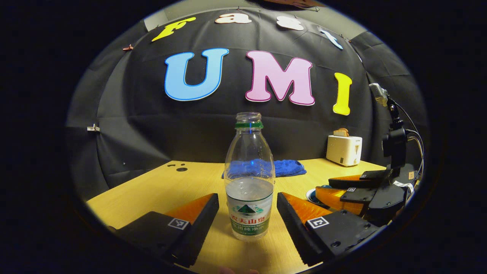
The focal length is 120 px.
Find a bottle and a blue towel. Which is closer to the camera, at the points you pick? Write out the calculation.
Bottle: pixel (249, 173), depth ≈ 12.3 cm
Blue towel: pixel (290, 168), depth ≈ 46.2 cm
Depths: 12.3 < 46.2
Closer: bottle
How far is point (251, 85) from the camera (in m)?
0.49
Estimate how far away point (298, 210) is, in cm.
9.2
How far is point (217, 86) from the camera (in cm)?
46.9
